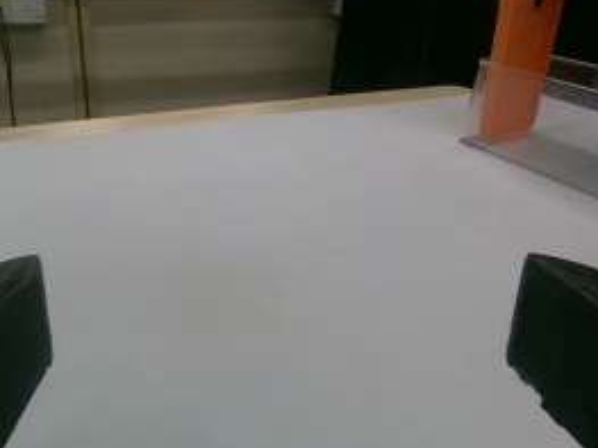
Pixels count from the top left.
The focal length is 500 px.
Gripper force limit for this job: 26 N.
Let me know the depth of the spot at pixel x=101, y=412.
about 0.174 meters

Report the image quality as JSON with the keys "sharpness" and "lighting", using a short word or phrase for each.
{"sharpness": "slightly soft", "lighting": "dim"}

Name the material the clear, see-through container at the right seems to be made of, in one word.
Plastic

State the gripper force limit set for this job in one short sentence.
The gripper force limit is 26 N.

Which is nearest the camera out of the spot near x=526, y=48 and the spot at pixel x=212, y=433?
the spot at pixel x=212, y=433

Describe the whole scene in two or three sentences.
A mostly empty white tabletop fills the view, with two dark gripper fingers showing at the left and right edges. At the upper right, an orange object stands by the end of a clear container. Behind the table are a beige wall and a dark area.

